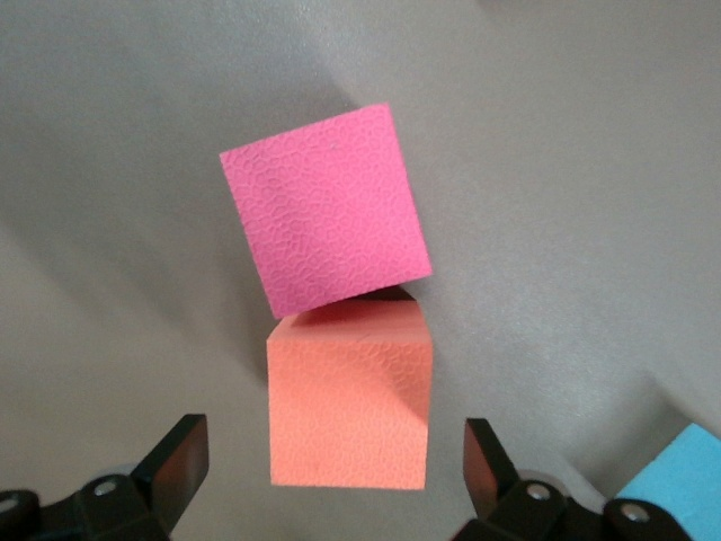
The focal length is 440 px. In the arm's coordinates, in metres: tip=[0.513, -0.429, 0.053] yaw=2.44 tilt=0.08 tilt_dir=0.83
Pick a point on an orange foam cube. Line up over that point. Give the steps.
Orange foam cube: at (349, 407)
Spot straight below the gripper: (336, 440)
Error right in the picture ~ 0.006 m
Error up in the picture ~ 0.015 m
Picture right, in the arm's axes = (cos(yaw), sin(yaw)) = (cos(2.44), sin(2.44)) = (-0.764, 0.645)
Picture up, in the arm's axes = (-sin(yaw), cos(yaw)) = (-0.645, -0.764)
Move = error right * picture right + error up * picture up = 0.006 * (-0.764, 0.645) + 0.015 * (-0.645, -0.764) = (-0.014, -0.008) m
New position = tip + move = (0.513, -0.429) + (-0.014, -0.008) = (0.499, -0.437) m
Length of the move = sqrt((-0.014)**2 + (-0.008)**2) = 0.016 m
Lined up before moving (within 0.02 m)? 0.016 < 0.02, so yes
